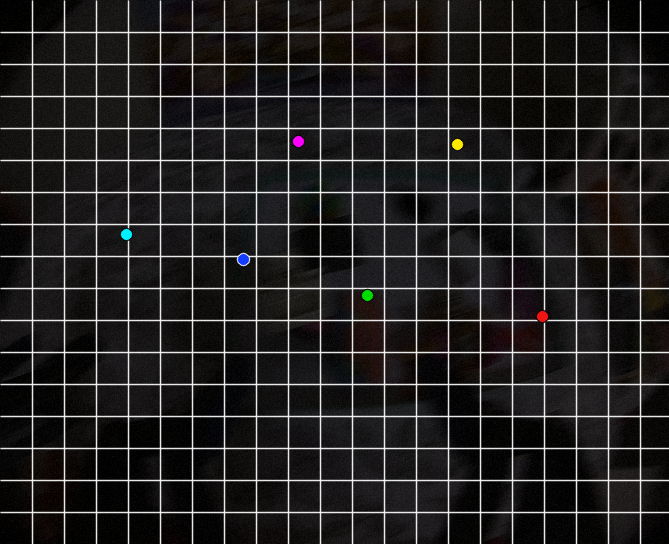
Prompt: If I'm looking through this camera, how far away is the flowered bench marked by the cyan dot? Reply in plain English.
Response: I'd say 27.5 centimetres.

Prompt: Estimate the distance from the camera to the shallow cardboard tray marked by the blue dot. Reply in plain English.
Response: It's 21.7 centimetres away.

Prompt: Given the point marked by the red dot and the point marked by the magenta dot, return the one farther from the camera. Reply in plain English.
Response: The point marked by the magenta dot.

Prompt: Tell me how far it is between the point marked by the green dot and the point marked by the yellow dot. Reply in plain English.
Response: About 32.5 centimetres, straight-line.

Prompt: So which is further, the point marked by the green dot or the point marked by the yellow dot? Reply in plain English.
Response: The point marked by the yellow dot lies farther out.

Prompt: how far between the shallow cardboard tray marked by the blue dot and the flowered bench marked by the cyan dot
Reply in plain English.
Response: Estimated: 23.3 centimetres.

